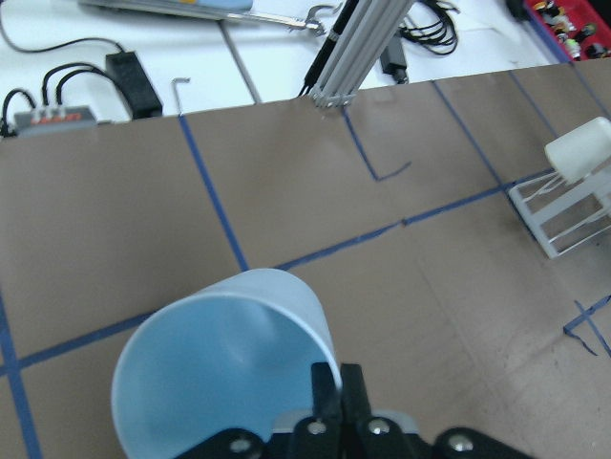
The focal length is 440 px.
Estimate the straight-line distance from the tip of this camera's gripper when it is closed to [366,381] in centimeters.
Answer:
37.1

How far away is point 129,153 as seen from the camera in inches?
20.96

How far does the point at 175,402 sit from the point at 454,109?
769mm

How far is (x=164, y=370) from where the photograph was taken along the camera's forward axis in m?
0.180

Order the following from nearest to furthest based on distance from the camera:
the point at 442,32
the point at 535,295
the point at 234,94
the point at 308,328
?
the point at 308,328, the point at 535,295, the point at 234,94, the point at 442,32

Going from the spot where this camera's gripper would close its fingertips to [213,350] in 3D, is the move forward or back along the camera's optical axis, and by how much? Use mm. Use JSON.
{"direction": "forward", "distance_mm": 43}

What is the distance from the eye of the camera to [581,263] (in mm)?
749

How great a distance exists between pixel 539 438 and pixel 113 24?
862 millimetres

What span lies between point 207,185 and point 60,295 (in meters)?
0.206

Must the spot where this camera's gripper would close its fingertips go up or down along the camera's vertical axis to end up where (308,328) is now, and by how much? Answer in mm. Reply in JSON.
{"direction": "up", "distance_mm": 25}

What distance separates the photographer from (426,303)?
591mm

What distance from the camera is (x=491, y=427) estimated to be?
540 millimetres

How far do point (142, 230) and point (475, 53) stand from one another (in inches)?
36.76

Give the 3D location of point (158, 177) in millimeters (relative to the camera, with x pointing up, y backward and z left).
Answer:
(65, -532, 180)

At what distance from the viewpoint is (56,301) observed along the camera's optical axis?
431 millimetres

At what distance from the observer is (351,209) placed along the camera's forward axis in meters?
0.618

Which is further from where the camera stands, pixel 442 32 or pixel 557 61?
pixel 557 61

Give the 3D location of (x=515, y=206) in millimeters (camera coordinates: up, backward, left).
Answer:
(43, -751, -351)

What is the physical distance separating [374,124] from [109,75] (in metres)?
0.405

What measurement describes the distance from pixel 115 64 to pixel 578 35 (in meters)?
1.267

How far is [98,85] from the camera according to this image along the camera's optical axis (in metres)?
0.643

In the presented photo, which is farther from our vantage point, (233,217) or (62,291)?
(233,217)

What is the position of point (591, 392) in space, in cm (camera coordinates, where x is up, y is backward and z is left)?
(-22.9, -62.6, -40.3)

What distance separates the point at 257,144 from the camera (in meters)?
0.609

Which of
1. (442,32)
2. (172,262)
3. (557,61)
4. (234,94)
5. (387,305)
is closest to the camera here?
(172,262)

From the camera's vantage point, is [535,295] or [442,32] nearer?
[535,295]

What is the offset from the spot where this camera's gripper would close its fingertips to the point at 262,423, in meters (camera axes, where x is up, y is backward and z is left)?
(-0.025, -0.031, 0.032)
